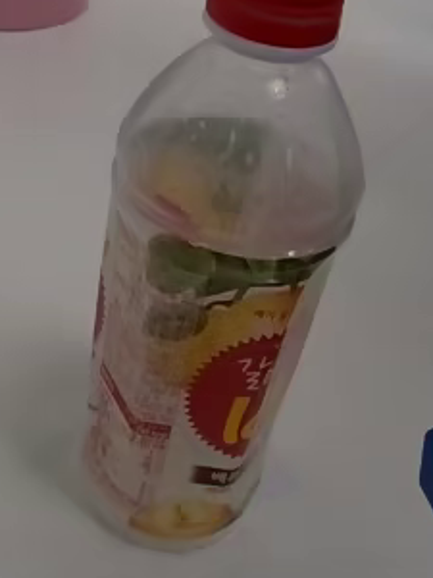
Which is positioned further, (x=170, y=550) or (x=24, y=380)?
(x=24, y=380)

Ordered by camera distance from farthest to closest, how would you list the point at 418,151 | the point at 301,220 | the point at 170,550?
the point at 418,151, the point at 170,550, the point at 301,220

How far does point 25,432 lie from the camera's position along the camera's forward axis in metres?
0.290

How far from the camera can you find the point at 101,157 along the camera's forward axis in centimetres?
44.1

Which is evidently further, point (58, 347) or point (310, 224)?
point (58, 347)

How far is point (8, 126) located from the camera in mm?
454

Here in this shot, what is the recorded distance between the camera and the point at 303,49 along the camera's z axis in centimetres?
17.1

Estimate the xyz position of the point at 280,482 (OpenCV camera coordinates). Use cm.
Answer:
(2.4, 7.4, 30.0)

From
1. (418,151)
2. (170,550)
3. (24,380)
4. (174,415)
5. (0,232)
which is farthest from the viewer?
(418,151)

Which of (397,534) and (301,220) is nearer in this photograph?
(301,220)

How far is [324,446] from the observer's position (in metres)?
0.317

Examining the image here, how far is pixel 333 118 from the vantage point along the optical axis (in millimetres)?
188

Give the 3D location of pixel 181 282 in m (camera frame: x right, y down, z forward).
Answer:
(-0.009, -0.002, 0.194)

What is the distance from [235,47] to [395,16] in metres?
0.585

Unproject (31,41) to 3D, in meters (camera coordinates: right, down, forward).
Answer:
(-0.140, -0.188, 0.553)

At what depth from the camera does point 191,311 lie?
7.87 inches

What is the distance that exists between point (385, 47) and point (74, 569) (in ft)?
1.715

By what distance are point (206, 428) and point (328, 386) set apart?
121 mm

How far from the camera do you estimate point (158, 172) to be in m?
0.183

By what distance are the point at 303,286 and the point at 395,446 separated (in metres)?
0.150

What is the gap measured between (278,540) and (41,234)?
0.188 meters

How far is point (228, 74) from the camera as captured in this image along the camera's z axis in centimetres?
17.6

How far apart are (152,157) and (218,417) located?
85 mm
